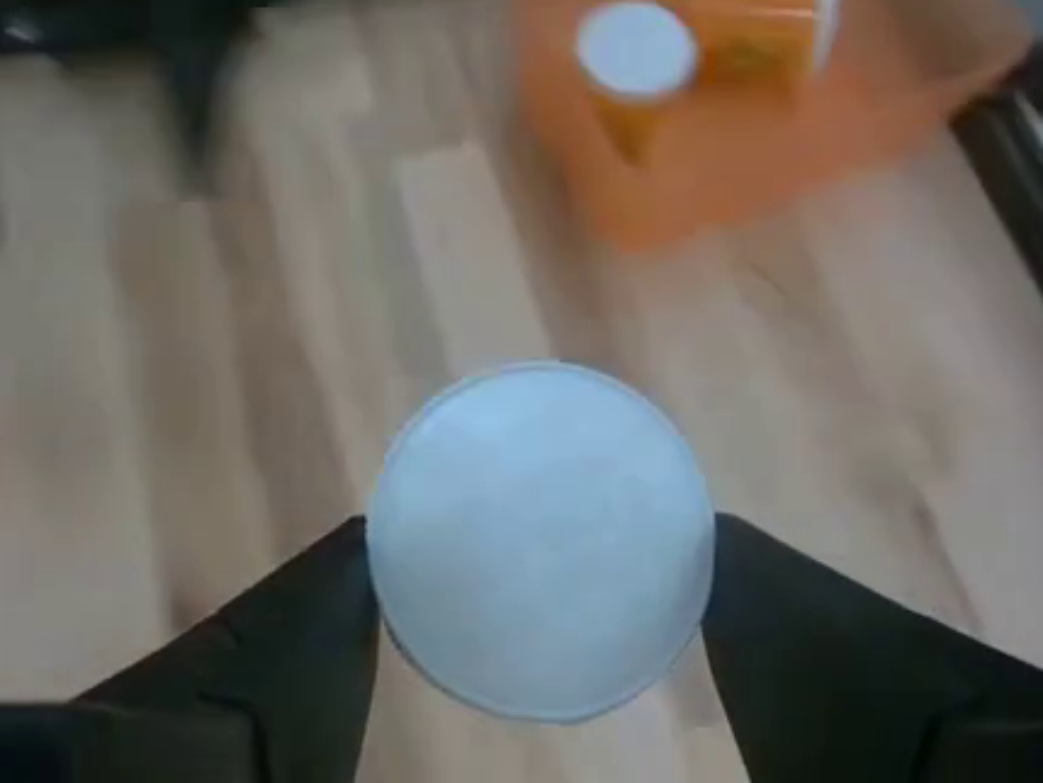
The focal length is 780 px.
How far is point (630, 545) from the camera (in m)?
0.099
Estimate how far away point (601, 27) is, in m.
0.307
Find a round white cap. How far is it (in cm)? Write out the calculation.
Location: (540, 536)
Opposite edges: (524, 721), (557, 363)
Size in pixels = sqrt((557 - 524)**2 + (721 - 363)**2) = 360 px
True size ~ 4.5 cm
Depth = focal length * true size / size in pixels = 780 * 4.5 / 360 = 9.8 cm
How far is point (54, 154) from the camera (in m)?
0.362
